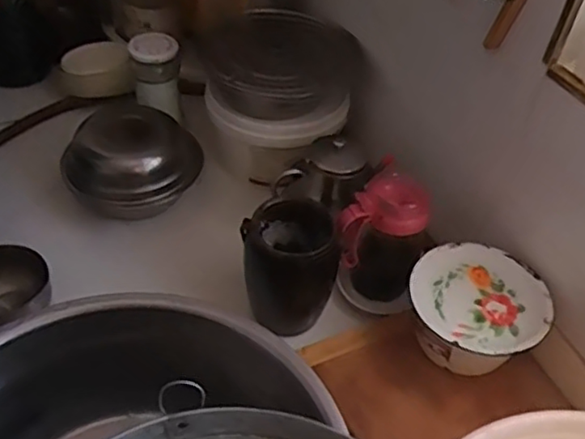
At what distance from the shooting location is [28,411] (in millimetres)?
586

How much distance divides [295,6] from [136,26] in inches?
11.37

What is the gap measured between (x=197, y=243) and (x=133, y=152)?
149 mm

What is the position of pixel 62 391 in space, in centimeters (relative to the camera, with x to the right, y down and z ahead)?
(-21.9, 16.4, 59.6)

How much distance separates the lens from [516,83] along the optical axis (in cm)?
81.5

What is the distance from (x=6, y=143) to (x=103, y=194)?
280mm

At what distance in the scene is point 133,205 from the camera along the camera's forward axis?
868 mm

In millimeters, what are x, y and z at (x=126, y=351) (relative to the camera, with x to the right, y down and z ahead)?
(-160, 128, 606)

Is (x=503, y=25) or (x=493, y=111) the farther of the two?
(x=493, y=111)

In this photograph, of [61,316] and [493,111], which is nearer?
[61,316]

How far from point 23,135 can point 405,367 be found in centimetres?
72.3

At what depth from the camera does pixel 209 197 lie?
2.955 feet

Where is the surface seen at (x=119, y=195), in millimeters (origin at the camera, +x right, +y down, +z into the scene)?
(-233, -31, 861)

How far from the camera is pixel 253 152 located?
94.5 cm

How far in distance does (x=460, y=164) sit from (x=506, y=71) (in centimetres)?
13.0

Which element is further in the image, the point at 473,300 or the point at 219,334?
the point at 473,300

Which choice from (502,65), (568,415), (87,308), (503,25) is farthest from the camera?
(502,65)

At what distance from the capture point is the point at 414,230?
734 mm

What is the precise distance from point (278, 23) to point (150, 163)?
1.084 ft

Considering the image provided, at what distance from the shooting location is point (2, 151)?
1009mm

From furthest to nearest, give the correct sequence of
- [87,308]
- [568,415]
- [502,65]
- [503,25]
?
[502,65], [503,25], [87,308], [568,415]

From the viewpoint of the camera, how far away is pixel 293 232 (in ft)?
2.59

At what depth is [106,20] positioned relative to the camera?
1205mm
